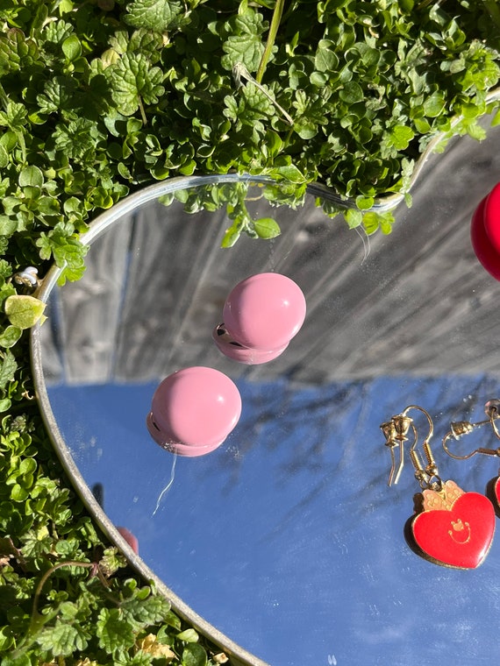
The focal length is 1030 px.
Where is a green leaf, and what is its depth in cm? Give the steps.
Location: (135, 82)
Opposite edges: (128, 115), (141, 53)
Size in the image = sqrt((141 - 128)^2 + (115 - 53)^2) = 63 px
Real size: about 1.3 cm
Depth = focal length * real size / size in the image = 1030 * 1.3 / 63 = 21.3 cm
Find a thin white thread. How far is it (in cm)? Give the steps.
Location: (167, 485)
Opposite edges: (152, 517), (176, 454)
Size in the image = sqrt((176 - 152)^2 + (517 - 454)^2) = 67 px
Real size: about 1.5 cm
Depth = focal length * real size / size in the image = 1030 * 1.5 / 67 = 23.1 cm
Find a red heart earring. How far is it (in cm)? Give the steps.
Location: (440, 505)
Opposite edges: (395, 417), (474, 568)
Size in the image = sqrt((474 - 395)^2 + (568 - 417)^2) = 170 px
Real size: about 3.8 cm
Depth = focal length * real size / size in the image = 1030 * 3.8 / 170 = 23.0 cm
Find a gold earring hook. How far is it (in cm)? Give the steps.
Location: (399, 439)
Opposite edges: (398, 414), (425, 487)
Size in the image = sqrt((425 - 398)^2 + (487 - 414)^2) = 78 px
Real size: about 1.8 cm
Depth = focal length * real size / size in the image = 1030 * 1.8 / 78 = 23.8 cm
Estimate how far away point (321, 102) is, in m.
0.23
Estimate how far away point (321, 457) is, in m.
0.23
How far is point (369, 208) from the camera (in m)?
0.24
